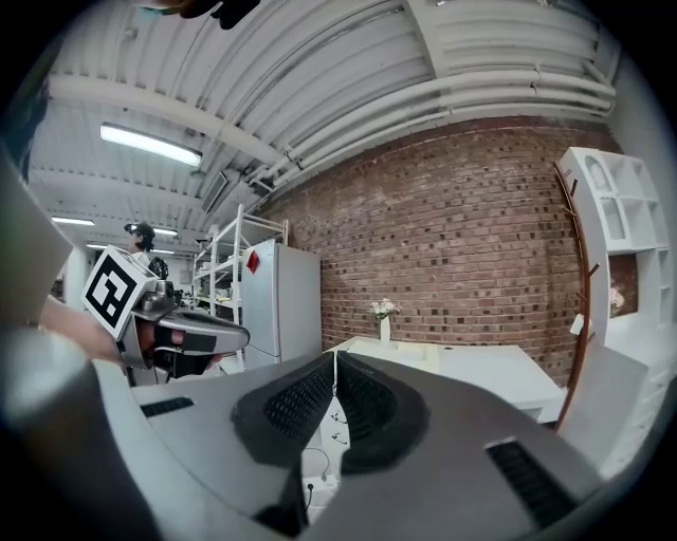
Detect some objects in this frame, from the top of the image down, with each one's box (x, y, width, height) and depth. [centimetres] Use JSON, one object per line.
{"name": "white shelving cabinet", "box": [193, 204, 96, 120], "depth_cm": 208.2}
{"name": "white metal shelf", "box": [196, 205, 92, 55], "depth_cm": 159.7}
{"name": "white refrigerator", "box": [241, 240, 81, 130], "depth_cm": 110.1}
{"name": "white flower vase", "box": [380, 316, 10, 30], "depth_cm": 111.8}

